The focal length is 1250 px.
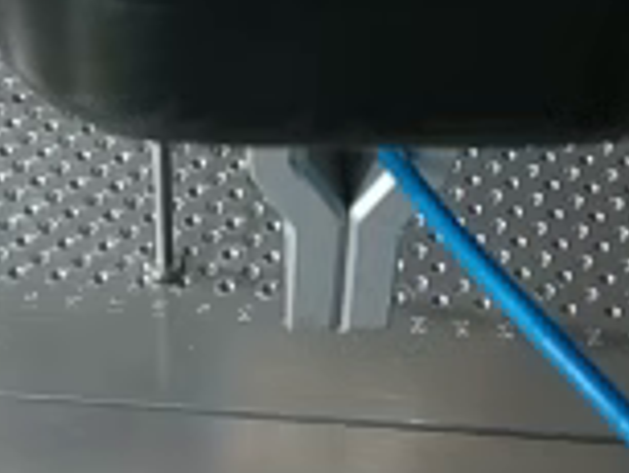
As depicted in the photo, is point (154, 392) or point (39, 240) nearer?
point (154, 392)

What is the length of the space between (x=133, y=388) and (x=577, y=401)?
195 mm

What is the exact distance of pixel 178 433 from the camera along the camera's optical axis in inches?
20.90

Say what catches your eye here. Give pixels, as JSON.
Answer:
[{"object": "cable", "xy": [594, 396]}]

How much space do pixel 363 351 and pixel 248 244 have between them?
3.25 inches

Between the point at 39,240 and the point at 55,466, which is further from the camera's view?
the point at 39,240

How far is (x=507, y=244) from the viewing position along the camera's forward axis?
2.022 feet

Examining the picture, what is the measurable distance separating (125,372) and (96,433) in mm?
34

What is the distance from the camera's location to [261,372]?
0.555 metres

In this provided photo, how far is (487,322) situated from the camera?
0.583 metres

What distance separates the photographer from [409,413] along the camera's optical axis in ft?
1.794

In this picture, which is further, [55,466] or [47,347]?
[47,347]

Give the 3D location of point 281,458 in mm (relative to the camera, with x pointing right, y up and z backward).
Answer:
(-14, -94, -528)

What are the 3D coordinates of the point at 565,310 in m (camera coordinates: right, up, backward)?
(0.117, -0.035, -0.593)

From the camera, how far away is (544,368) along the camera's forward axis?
56.7 centimetres

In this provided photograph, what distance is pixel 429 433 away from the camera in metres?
0.540

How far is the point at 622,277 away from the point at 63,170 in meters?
0.280

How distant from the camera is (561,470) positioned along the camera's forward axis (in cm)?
53.3
